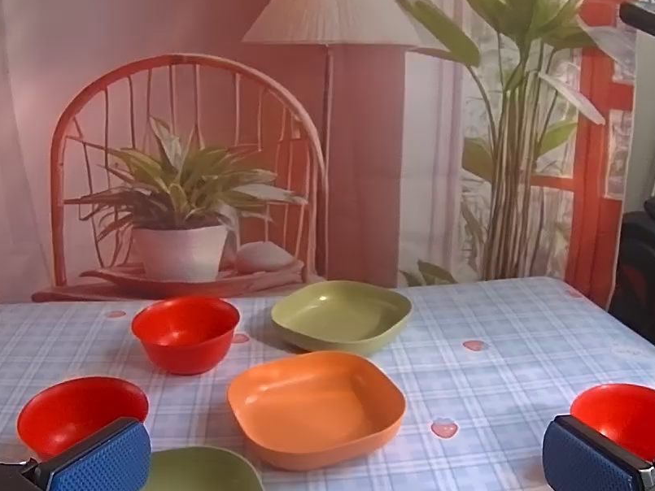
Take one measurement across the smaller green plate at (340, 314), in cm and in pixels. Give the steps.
Physical size ≈ 15.9 cm
Edge pixels: (272, 310), (404, 322)
Size in pixels = √((404 − 272)² + (322 − 310)²) = 133 px
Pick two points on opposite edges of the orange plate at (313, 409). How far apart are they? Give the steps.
Physical size ≈ 14.9 cm
Edge pixels: (242, 429), (395, 386)
Size in pixels = √((395 − 242)² + (429 − 386)²) = 159 px
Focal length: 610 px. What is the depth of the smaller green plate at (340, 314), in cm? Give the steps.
Depth = focal length × physical size / size in pixels = 610 × 15.9 / 133 = 72.9 cm
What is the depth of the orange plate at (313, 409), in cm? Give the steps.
Depth = focal length × physical size / size in pixels = 610 × 14.9 / 159 = 57.2 cm
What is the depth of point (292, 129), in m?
0.865
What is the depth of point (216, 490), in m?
0.461
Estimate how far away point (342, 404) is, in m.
0.586
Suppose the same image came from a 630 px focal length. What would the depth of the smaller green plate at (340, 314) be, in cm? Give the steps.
Depth = focal length × physical size / size in pixels = 630 × 15.9 / 133 = 75.3 cm
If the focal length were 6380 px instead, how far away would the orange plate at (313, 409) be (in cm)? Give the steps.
Depth = focal length × physical size / size in pixels = 6380 × 14.9 / 159 = 597.9 cm
